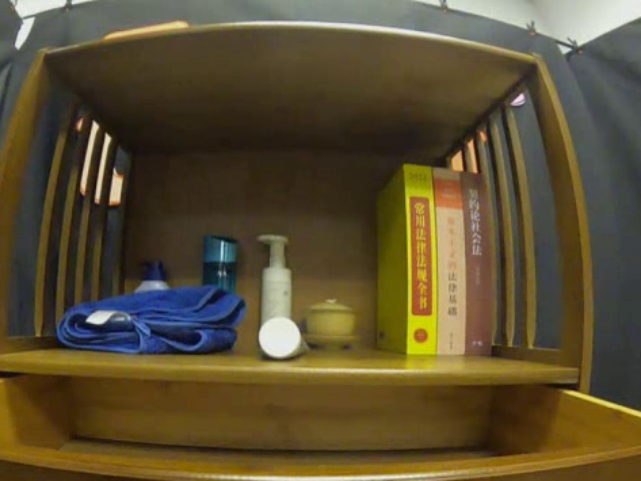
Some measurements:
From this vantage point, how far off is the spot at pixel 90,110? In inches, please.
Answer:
It's roughly 22.0 inches from the lens.
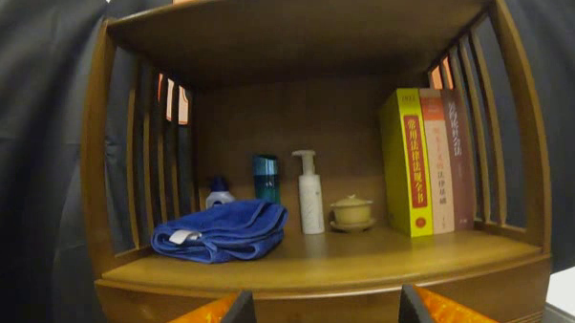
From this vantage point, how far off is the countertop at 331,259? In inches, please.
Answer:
It's roughly 16.8 inches from the lens.
